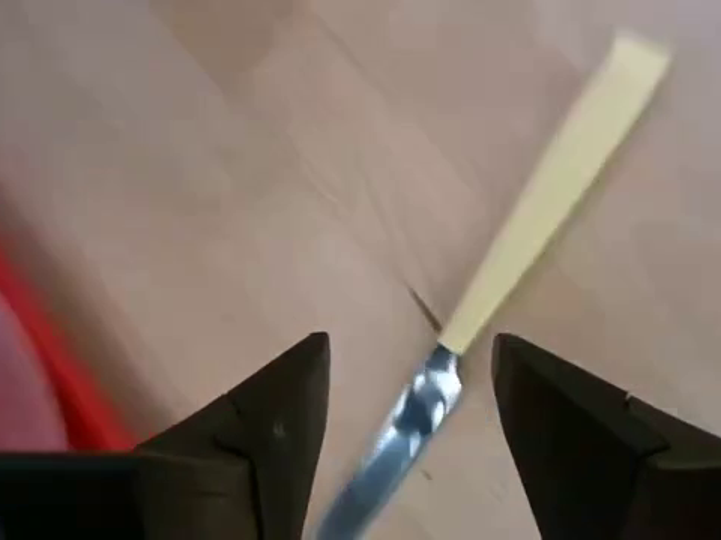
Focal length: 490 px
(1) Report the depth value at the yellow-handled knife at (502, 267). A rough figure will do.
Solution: It's 16 centimeters away.
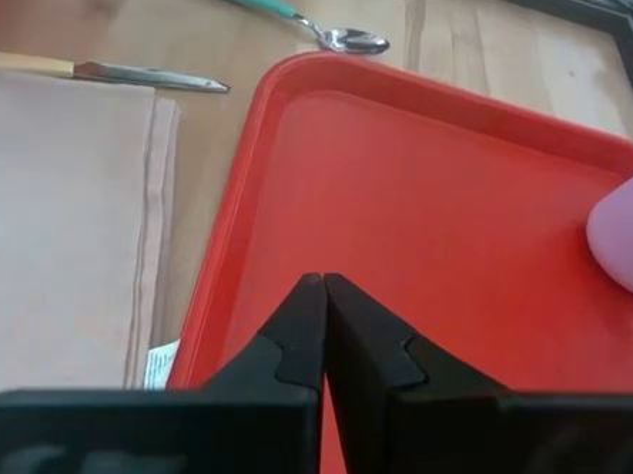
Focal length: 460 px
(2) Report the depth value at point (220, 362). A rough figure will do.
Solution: It's 24 centimeters away.
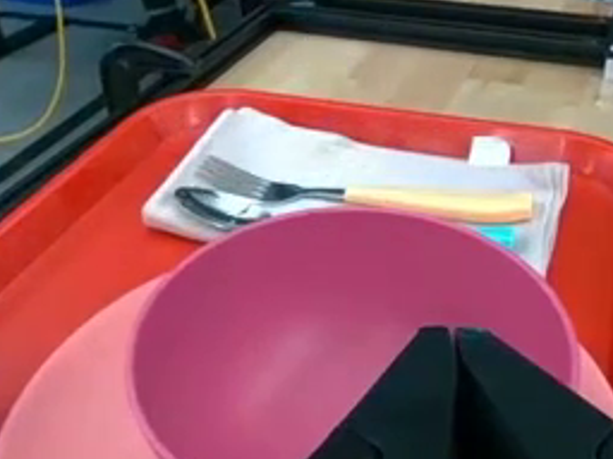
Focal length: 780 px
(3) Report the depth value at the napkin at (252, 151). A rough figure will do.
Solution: It's 51 centimeters away.
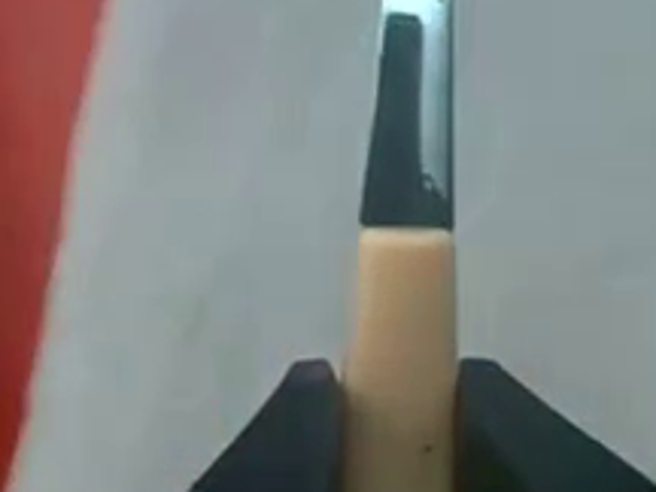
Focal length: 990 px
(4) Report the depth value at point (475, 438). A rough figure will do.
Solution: It's 9 centimeters away.
